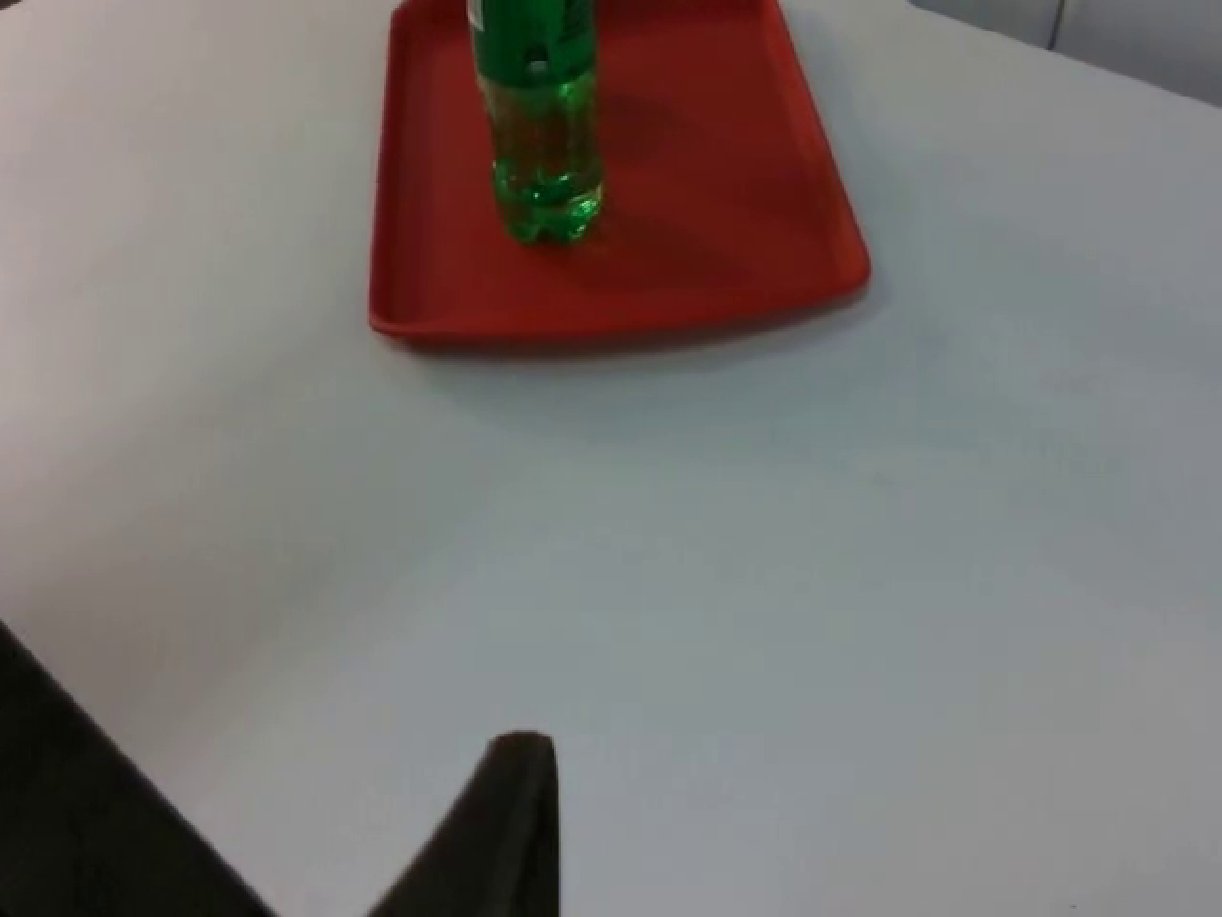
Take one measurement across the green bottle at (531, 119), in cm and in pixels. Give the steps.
Real size ~ 5.2 cm
Edges: (490, 122), (593, 115)
Size in pixels = sqrt((593 - 490)**2 + (122 - 115)**2) = 103 px
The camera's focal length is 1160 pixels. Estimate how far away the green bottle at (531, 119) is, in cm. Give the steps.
Distance from the camera = focal length * real size / size in pixels = 1160 * 5.2 / 103 = 58.6 cm
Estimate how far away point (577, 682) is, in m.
0.45
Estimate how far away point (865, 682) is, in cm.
44.6
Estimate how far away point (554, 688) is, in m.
0.45
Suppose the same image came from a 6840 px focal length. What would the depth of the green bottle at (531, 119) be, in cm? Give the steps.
Distance from the camera = focal length * real size / size in pixels = 6840 * 5.2 / 103 = 345.3 cm
